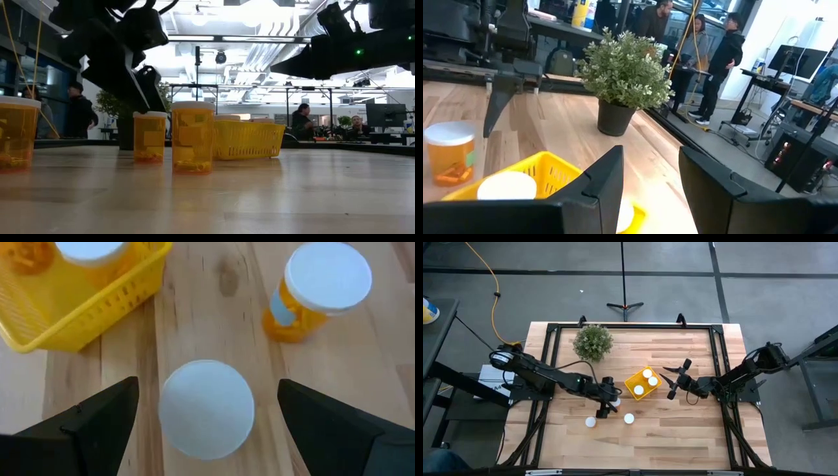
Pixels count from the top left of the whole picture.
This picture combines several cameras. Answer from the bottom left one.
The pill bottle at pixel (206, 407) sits 0.8 cm from the gripper's fingertips.
